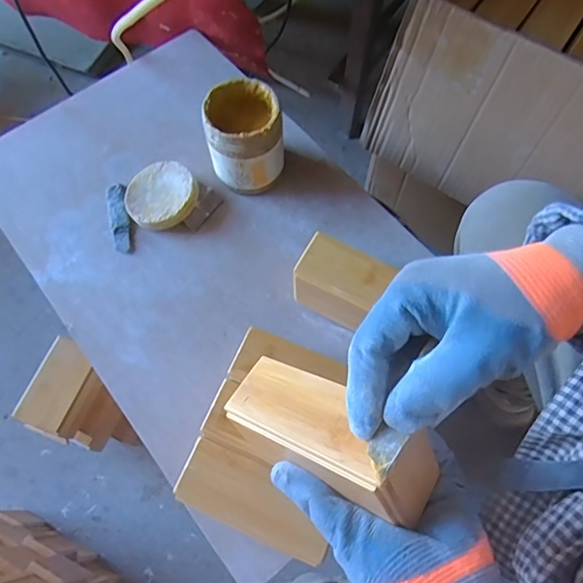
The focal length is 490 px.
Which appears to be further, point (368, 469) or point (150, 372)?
point (150, 372)

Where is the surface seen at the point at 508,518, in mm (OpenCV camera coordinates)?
(217, 226, 490)

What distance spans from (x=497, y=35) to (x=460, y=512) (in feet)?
1.504

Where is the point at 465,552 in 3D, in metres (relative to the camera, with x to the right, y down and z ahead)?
(0.098, 0.147, 0.277)

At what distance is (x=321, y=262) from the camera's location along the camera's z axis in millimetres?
461

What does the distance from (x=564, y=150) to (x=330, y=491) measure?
46.1 cm

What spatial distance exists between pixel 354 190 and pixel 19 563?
0.592 metres

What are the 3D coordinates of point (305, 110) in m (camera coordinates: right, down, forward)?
(0.030, -0.397, 1.075)

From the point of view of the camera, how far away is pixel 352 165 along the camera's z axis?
111.8 cm

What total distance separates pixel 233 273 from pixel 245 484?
23.0cm

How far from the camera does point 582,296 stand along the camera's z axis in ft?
0.777

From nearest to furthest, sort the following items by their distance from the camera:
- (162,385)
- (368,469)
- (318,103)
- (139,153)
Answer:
(368,469) < (162,385) < (139,153) < (318,103)

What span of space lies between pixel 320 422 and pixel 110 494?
662 millimetres

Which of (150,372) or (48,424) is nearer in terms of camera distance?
(150,372)

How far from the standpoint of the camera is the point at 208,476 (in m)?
0.389

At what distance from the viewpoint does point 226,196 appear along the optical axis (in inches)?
22.81

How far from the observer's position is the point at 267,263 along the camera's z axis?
0.543m

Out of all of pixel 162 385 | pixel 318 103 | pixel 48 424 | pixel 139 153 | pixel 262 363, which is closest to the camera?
pixel 262 363

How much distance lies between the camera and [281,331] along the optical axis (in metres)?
0.516

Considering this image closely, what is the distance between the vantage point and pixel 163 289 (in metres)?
0.534

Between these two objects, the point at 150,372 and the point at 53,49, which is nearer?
the point at 150,372

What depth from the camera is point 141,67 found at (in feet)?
2.176

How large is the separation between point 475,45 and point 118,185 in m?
0.426
